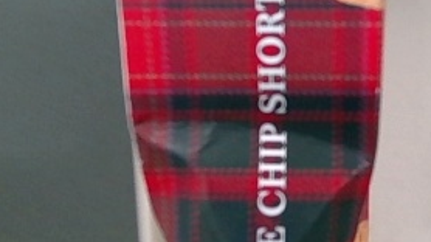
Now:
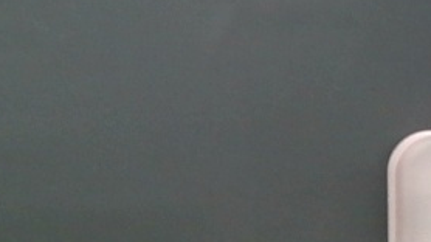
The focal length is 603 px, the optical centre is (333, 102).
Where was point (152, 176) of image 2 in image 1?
out of view
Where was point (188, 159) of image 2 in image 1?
out of view
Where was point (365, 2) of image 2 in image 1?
out of view
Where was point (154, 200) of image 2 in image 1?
out of view
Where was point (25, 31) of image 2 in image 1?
out of view
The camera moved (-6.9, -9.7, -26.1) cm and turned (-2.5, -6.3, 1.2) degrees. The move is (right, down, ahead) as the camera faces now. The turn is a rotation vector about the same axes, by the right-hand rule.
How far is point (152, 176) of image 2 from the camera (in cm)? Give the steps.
Same point in image 1: out of view, so can't triangulate
Depth by eye ~ 50.2 cm
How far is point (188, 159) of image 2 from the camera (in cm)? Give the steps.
Same point in image 1: out of view, so can't triangulate
Depth by eye ~ 49.4 cm
